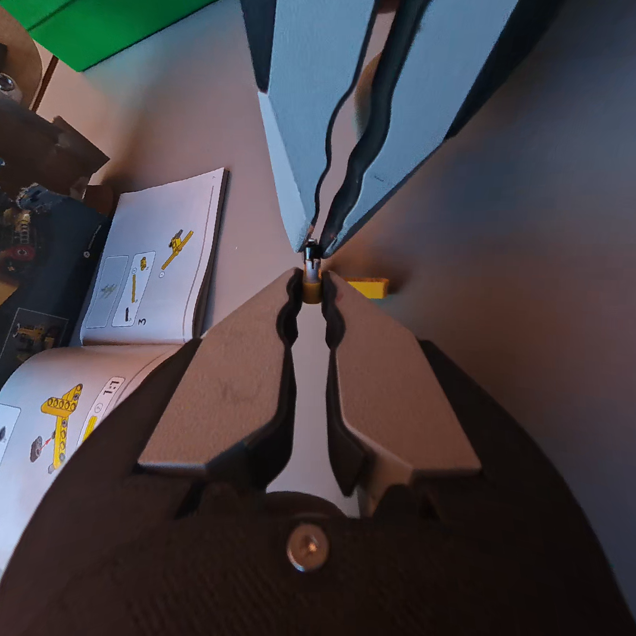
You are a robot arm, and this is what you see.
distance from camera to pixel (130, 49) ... 33 cm
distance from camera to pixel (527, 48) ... 10 cm
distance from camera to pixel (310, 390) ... 17 cm
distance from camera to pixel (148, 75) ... 30 cm
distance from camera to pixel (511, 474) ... 6 cm
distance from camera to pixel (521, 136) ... 16 cm
